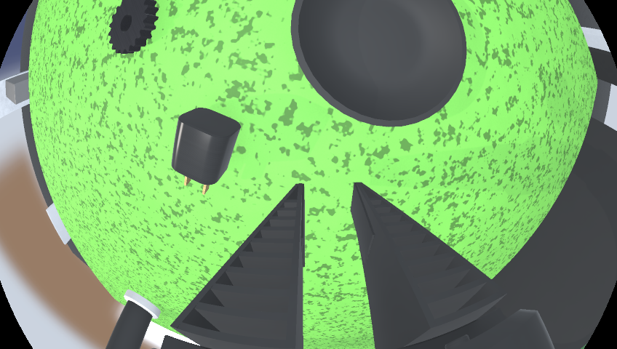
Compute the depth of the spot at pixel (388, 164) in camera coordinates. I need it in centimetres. 11.4
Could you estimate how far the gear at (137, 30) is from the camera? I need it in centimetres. 6.3
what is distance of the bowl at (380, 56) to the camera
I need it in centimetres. 8.2
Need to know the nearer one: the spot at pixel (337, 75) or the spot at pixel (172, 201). spot at pixel (337, 75)
